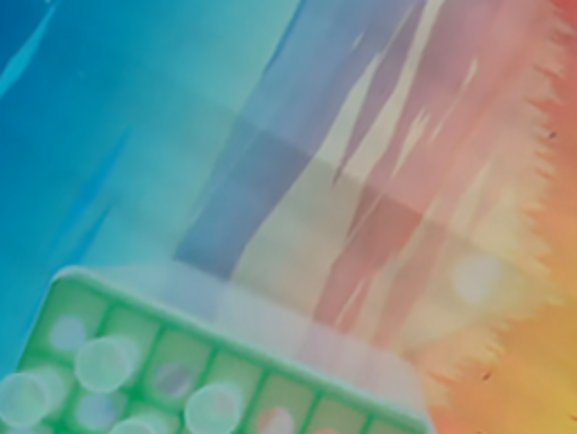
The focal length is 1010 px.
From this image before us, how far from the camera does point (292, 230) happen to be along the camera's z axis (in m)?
0.436

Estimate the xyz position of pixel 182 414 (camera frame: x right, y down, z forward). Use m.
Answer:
(-0.031, 0.059, 0.302)

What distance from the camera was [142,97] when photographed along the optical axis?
1.452ft

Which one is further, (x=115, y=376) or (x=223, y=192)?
(x=223, y=192)

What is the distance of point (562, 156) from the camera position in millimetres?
423

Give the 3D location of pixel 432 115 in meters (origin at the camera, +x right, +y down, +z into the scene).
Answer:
(0.061, -0.043, 0.429)

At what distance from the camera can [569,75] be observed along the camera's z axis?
423 mm

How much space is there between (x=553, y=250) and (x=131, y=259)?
181 mm

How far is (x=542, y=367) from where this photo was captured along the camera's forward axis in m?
0.425

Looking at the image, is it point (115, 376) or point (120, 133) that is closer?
point (115, 376)

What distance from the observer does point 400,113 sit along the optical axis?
43.1 cm

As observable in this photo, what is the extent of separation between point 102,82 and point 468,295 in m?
0.182

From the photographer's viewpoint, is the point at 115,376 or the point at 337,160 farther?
the point at 337,160

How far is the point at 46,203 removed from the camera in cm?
44.8

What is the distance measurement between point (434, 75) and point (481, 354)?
0.395 ft

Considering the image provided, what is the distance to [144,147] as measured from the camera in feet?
1.452

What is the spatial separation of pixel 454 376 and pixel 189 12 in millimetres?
192

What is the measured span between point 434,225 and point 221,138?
0.324 feet

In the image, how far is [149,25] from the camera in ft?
1.450

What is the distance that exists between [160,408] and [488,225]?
0.598 feet

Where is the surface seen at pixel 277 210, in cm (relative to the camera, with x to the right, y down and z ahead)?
(-0.5, -0.3, 43.6)
